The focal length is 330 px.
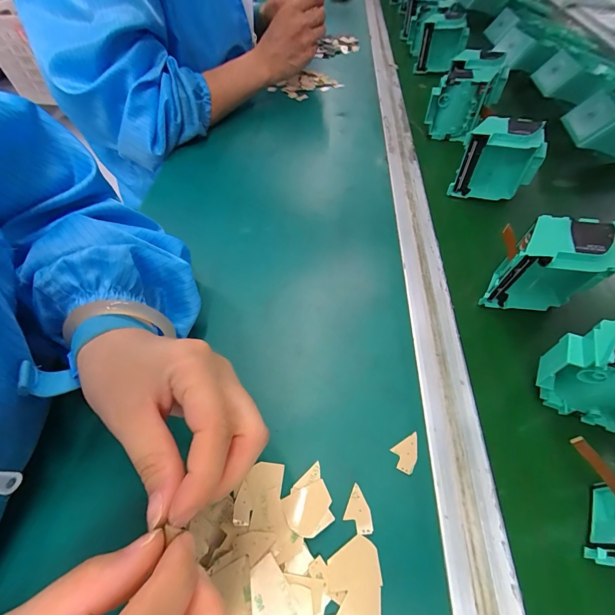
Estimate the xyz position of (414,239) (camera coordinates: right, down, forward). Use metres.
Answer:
(0.110, -0.070, 0.334)

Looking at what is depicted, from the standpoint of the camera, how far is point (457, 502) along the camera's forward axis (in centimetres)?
20.1

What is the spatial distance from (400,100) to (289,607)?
2.009 feet

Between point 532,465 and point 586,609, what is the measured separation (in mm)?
79

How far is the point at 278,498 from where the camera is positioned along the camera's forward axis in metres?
0.207

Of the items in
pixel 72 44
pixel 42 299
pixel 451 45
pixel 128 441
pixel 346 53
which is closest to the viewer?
pixel 128 441

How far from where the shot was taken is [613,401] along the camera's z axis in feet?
0.685

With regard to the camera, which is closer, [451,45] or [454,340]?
[454,340]

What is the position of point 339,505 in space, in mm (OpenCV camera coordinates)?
(20, 124, 203)

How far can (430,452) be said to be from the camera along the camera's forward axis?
21.8cm

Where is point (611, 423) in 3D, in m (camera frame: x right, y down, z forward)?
(0.209, 0.080, 0.224)

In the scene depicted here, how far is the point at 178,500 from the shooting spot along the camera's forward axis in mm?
134

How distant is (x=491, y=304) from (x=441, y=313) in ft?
0.159

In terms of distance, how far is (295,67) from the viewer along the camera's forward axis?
0.499 m

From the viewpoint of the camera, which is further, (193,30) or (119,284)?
(193,30)

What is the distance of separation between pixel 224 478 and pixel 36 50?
0.509 meters

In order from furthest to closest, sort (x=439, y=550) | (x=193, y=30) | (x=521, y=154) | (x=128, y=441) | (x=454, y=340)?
(x=193, y=30) → (x=521, y=154) → (x=454, y=340) → (x=439, y=550) → (x=128, y=441)

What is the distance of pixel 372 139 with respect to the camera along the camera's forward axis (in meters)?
0.449

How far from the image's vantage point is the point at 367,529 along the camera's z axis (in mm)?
195

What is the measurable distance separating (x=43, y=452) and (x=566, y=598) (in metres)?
0.361

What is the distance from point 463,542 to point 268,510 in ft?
0.384

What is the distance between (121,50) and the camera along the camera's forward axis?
0.394 meters

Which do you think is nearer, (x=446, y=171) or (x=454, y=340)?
(x=454, y=340)
